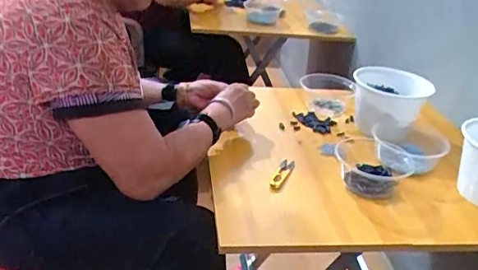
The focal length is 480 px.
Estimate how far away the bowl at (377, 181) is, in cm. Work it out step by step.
Opposite edges: (340, 167), (414, 168)
Physical size ≈ 13.9 cm
Apparent size = √((414 - 340)² + (168 - 167)²) = 74 px
Depth = focal length × physical size / apparent size = 480 × 13.9 / 74 = 90.2 cm
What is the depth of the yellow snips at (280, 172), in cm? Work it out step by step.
Opposite edges: (292, 160), (274, 190)
Physical size ≈ 6.4 cm
Apparent size = √((292 - 274)² + (190 - 160)²) = 35 px
Depth = focal length × physical size / apparent size = 480 × 6.4 / 35 = 87.8 cm
